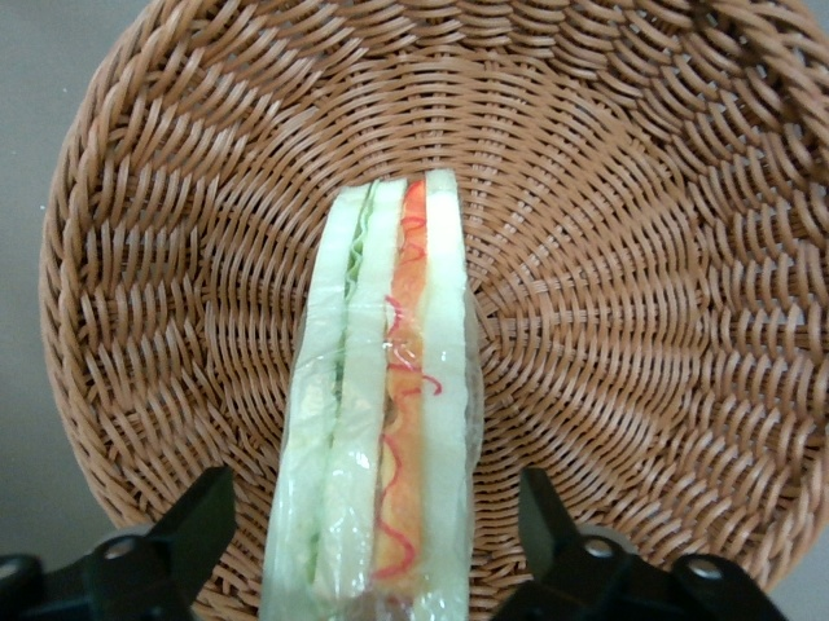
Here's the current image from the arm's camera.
The basket seen at (648, 259) sits on which side of the fingers, left or right?
Answer: right
To point the jaws dead-on at the sandwich seen at (382, 440), how much should they move horizontally and vertically in the gripper's frame? Roughly is fine. Write numbers in words.
Answer: right: three millimetres and up: twenty-seven millimetres
How far must you still advance to be level with the basket seen at (648, 259)? Roughly is fine. Write numbers in words.
Answer: forty-eight millimetres
In the end effector frame, what up/down move lines me up with the basket seen at (648, 259)? Roughly is fine. Write numbers in words.
Answer: up: sixty-eight millimetres
